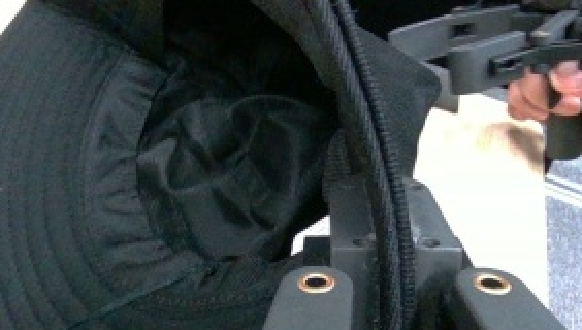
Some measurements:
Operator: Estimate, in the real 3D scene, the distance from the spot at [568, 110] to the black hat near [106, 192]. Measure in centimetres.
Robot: Measured in 3D, the distance from the spot at [568, 110] to the black hat near [106, 192] is 28.2 cm.
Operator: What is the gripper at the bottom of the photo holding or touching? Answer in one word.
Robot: Hat
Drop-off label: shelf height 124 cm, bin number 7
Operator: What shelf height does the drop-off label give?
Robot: 124 cm
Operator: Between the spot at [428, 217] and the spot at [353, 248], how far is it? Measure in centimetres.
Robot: Going straight from the spot at [353, 248] to the spot at [428, 217] covers 1.9 cm.
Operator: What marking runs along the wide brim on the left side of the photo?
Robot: It has curved rows of stitching.
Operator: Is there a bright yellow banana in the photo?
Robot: No, there isn't.
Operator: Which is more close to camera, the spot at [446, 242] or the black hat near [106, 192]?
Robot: Between the spot at [446, 242] and the black hat near [106, 192], the one more in the foreground is the spot at [446, 242].
